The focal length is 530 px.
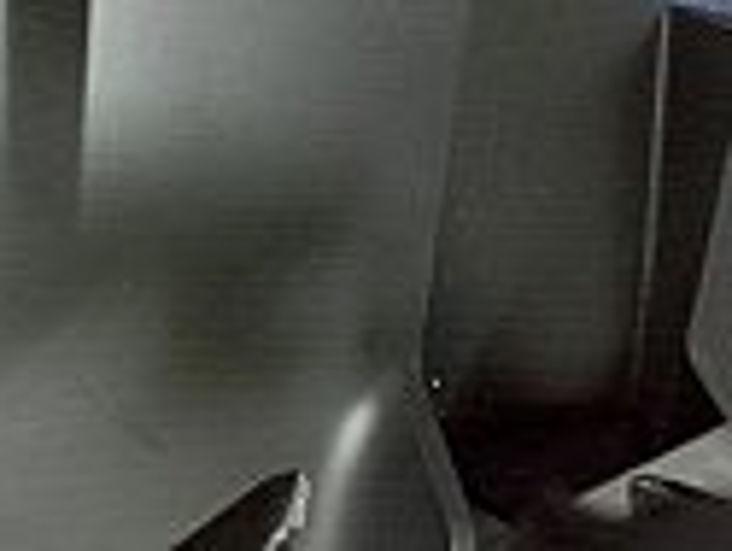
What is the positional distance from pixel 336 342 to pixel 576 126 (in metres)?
0.186

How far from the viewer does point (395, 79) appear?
18.1cm

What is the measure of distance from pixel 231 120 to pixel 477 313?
151mm

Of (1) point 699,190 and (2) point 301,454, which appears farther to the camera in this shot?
(1) point 699,190

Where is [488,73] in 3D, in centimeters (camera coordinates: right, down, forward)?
(5.8, -9.5, 24.9)

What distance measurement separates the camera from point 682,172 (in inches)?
11.91

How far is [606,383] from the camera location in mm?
309

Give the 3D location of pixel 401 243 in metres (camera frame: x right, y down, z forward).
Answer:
(0.013, -0.012, 0.193)

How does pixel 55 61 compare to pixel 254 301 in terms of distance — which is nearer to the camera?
pixel 55 61

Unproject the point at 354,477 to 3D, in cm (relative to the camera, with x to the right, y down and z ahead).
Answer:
(-0.4, 7.5, 19.3)

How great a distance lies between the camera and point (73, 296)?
5.70 inches

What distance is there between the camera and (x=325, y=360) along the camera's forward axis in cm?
18.6

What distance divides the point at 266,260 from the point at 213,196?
1.02 inches

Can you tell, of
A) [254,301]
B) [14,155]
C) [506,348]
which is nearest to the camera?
[14,155]

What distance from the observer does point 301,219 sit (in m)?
0.173

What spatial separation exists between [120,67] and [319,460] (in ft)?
0.463

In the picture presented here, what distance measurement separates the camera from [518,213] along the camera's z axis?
264mm

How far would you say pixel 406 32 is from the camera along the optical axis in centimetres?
18.0

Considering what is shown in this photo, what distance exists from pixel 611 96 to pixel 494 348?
15.7cm

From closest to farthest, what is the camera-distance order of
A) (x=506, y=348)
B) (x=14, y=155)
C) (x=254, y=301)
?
(x=14, y=155), (x=254, y=301), (x=506, y=348)

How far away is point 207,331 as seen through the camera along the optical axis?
0.165m

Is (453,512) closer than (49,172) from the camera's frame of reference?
No

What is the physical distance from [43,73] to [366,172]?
0.312 feet
